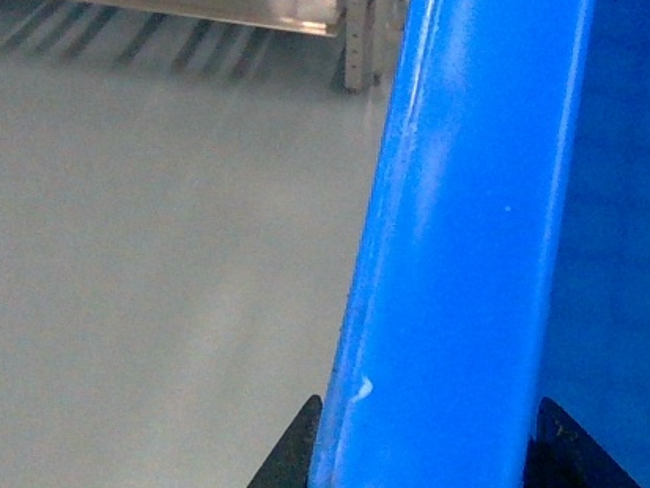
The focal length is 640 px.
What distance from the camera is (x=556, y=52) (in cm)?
6.7

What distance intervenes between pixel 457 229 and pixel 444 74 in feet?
0.06

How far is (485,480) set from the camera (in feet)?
0.20

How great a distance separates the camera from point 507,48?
0.07 m

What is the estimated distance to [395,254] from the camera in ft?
0.21

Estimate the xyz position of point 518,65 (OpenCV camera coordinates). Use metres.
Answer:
(0.021, -0.019, 0.067)

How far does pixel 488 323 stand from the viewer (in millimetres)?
63

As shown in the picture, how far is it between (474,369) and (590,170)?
181 mm

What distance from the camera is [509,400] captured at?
2.41 inches

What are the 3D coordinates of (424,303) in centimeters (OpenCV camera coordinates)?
(1.0, 0.6, 6.4)

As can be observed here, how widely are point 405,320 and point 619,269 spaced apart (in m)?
0.17

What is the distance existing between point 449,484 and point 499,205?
0.093 feet

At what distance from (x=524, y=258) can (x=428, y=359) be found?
0.56 inches

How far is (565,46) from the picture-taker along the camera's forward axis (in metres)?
0.07

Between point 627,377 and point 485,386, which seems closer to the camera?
point 485,386

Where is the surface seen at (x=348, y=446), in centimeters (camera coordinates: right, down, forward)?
(0.2, 2.0, 6.3)

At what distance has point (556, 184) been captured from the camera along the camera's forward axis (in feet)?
0.21

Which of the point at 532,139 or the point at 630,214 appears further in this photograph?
the point at 630,214

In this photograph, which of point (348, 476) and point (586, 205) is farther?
point (586, 205)

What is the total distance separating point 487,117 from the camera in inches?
2.60

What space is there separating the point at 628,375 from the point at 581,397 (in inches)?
0.68
